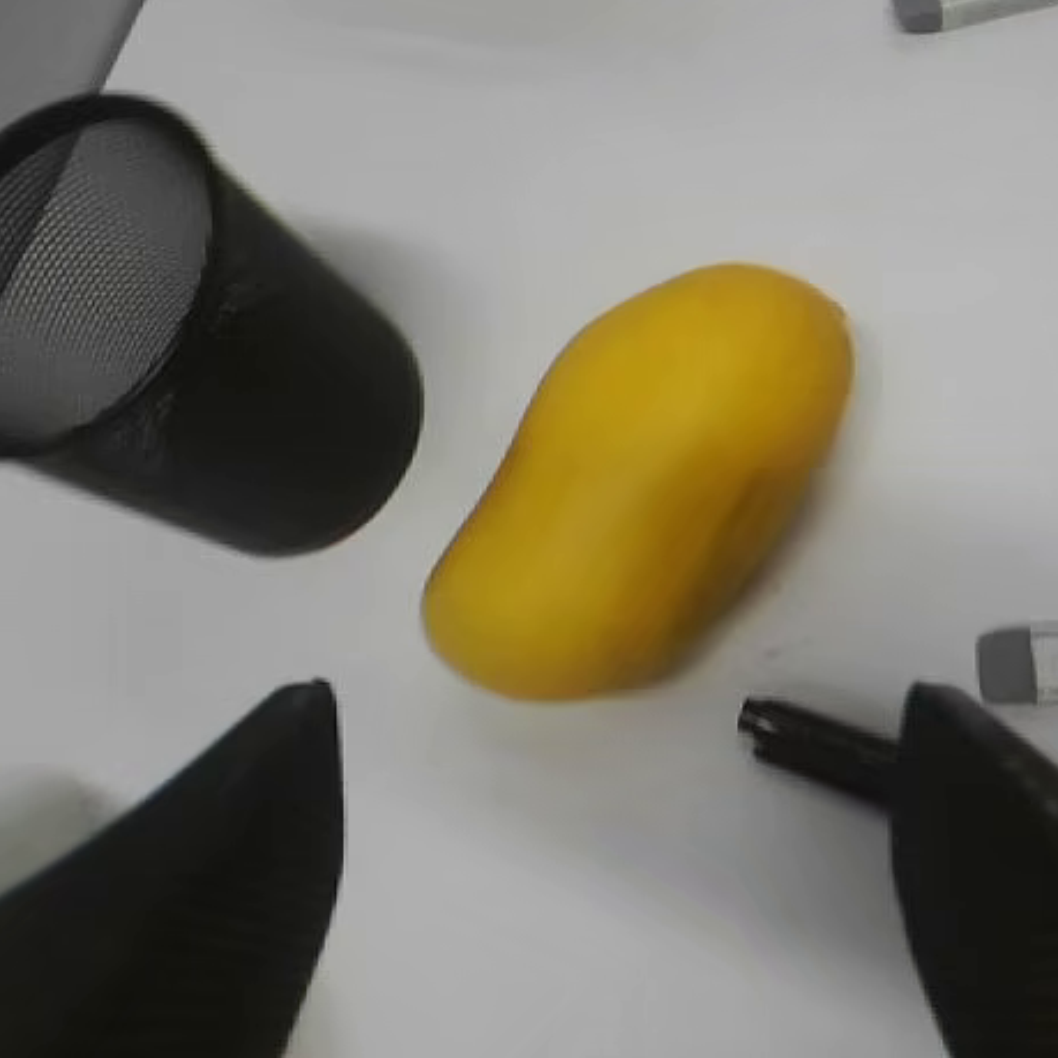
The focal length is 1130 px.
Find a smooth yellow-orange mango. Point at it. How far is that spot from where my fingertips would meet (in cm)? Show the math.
Where the fingertips would meet: at (613, 800), depth ≈ 12.0 cm
Smooth yellow-orange mango: at (671, 441), depth ≈ 23.3 cm
Forward = object depth - fingertip depth = 23.3 - 12.0 = 11.3 cm
Right of the fingertips ≈ 1.5 cm
Down from the fingertips ≈ -4.0 cm
Straight-line distance = √(forward² + right² + down²) = √(11.3² + 1.5² + (-4.0)²) = 12.1 cm
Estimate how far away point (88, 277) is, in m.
0.26
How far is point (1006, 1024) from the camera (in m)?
0.09
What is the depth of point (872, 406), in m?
0.27
